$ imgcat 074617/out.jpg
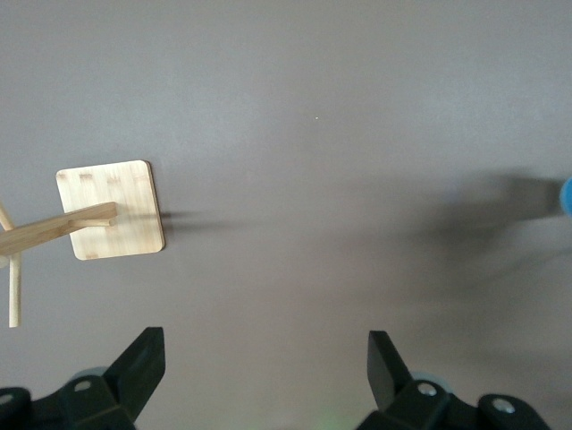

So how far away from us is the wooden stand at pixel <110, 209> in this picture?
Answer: approx. 57.4 cm
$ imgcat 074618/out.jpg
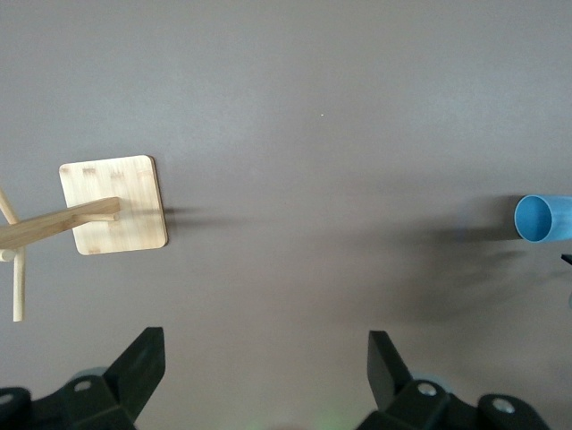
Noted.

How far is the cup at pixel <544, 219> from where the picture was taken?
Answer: approx. 56.2 cm
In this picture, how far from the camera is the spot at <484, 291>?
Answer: approx. 62.4 cm
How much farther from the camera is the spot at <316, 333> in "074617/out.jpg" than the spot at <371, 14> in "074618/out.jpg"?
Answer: 10.8 cm
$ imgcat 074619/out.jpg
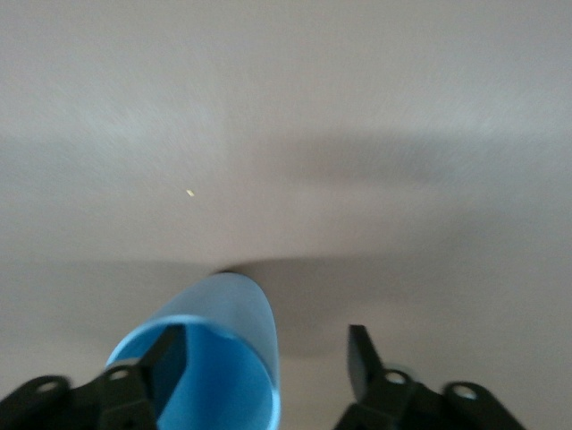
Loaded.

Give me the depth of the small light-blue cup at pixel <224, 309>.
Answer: approx. 17.5 cm
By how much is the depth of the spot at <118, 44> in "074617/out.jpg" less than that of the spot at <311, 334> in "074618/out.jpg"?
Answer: 9.3 cm
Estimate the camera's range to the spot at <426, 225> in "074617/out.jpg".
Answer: approx. 60.2 cm
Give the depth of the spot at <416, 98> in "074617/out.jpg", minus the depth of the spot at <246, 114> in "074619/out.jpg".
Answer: 33.2 cm
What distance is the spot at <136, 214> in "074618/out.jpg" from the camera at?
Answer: approx. 59.5 cm
